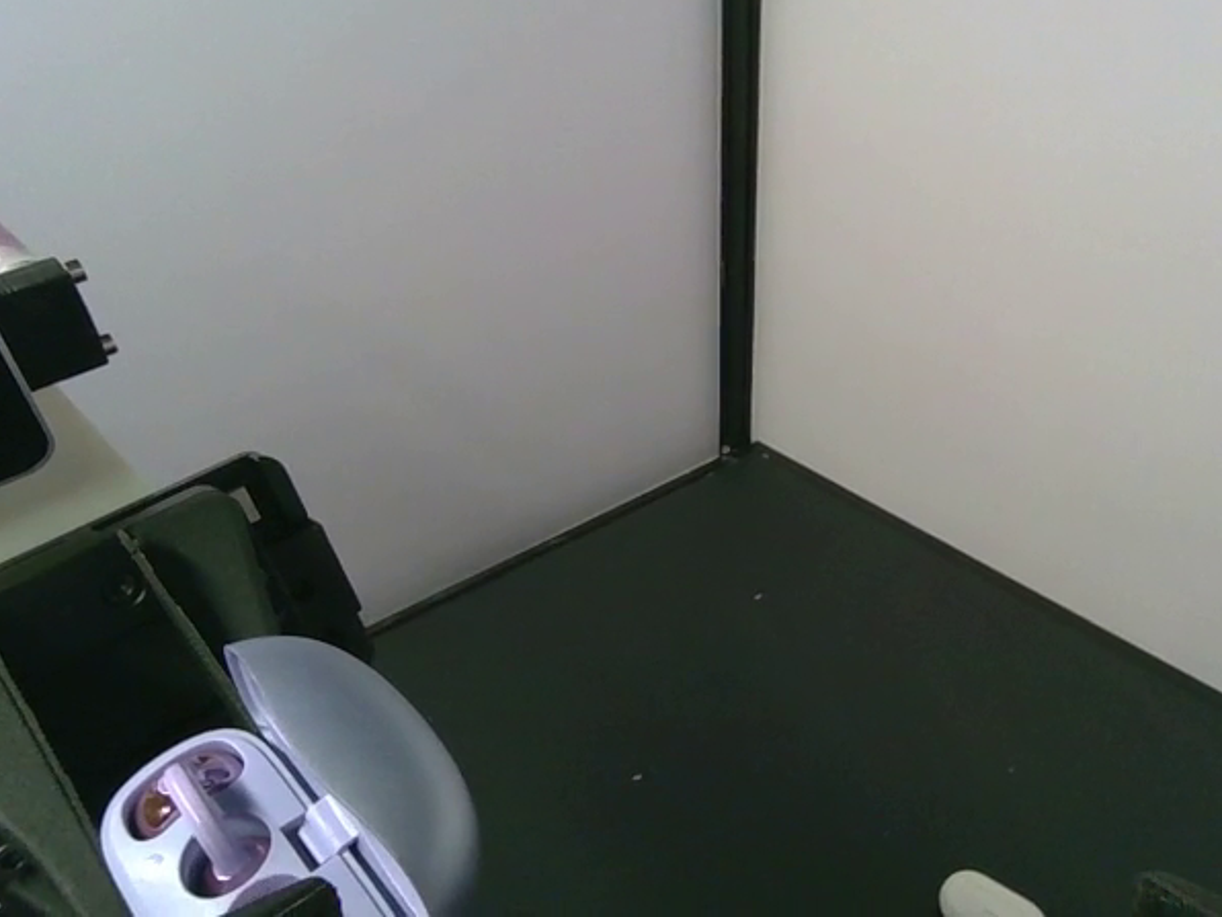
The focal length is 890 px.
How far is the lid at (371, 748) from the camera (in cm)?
12.4
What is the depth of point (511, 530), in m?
0.94
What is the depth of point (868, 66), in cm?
79.9
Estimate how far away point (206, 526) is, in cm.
18.7
